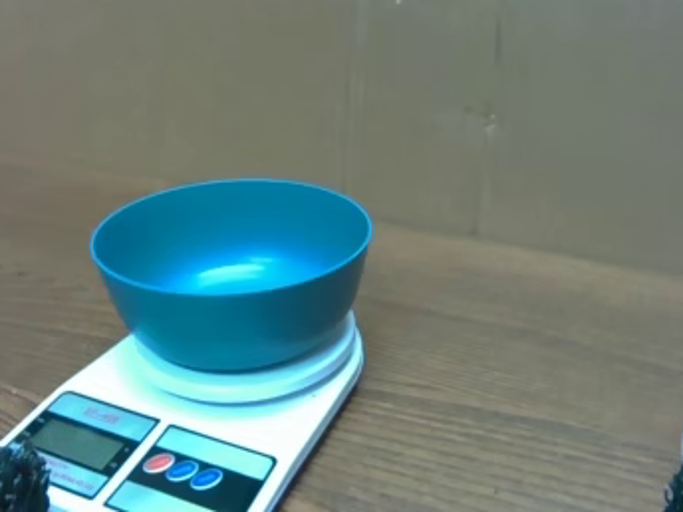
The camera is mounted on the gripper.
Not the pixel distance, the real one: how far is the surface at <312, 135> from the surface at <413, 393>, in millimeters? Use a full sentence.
distance from the surface at <312, 135> to the surface at <413, 393> is roughly 353 millimeters
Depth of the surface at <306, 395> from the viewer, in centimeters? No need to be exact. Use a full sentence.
The surface at <306, 395> sits 38 centimeters from the camera.
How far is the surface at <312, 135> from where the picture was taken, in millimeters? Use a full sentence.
Relative to the camera, the surface at <312, 135> sits at a depth of 686 millimeters.
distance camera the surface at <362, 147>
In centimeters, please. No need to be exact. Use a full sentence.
Relative to the camera, the surface at <362, 147> sits at a depth of 67 centimeters.
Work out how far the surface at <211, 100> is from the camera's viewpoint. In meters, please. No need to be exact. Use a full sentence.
Along the camera's viewing axis, the surface at <211, 100> is 0.72 meters out.
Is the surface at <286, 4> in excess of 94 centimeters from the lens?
no
